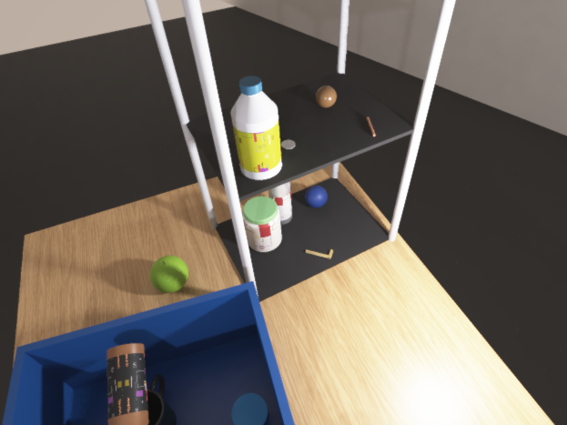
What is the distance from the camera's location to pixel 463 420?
0.644m

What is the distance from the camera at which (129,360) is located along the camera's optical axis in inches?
23.13

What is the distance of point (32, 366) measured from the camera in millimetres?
599

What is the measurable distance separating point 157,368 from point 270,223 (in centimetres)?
36.0

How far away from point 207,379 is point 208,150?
0.420 meters

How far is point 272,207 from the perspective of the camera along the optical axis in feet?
2.753

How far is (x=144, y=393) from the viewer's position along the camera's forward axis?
0.582 metres

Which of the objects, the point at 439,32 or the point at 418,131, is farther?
the point at 418,131

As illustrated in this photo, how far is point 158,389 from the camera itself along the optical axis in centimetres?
70.1

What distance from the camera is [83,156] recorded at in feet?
8.610

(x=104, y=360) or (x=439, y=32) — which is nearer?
(x=439, y=32)

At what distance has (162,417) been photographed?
0.600 metres

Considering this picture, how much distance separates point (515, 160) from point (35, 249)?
2.501 m

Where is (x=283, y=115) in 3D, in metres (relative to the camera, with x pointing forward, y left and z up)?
(0.733, 0.000, 0.187)

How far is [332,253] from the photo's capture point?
2.896 ft

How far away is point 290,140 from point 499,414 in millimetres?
583

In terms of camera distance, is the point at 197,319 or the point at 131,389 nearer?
the point at 131,389

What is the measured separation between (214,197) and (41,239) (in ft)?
1.470

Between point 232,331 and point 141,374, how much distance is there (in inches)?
7.32

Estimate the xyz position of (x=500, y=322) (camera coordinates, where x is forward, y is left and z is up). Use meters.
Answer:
(1.654, -0.929, -0.471)

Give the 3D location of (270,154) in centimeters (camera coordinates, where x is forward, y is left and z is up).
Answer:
(58.3, 1.9, 8.9)
